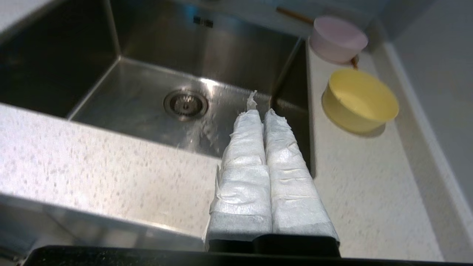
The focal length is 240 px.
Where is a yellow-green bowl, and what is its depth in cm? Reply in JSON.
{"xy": [360, 100], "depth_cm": 42.3}
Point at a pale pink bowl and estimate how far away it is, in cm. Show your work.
Location: (338, 38)
Edges: (312, 30), (360, 52)
Span in pixels = sqrt((360 - 312)^2 + (52 - 30)^2) = 53 px
True span ≈ 10.6 cm
Depth = focal length * true span / span in pixels = 240 * 10.6 / 53 = 48.0 cm
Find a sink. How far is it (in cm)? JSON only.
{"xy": [147, 100], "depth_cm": 63.7}
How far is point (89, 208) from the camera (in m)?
0.24
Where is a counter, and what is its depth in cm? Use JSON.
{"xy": [361, 192], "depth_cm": 32.1}
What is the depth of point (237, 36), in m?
0.60
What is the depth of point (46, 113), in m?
0.49
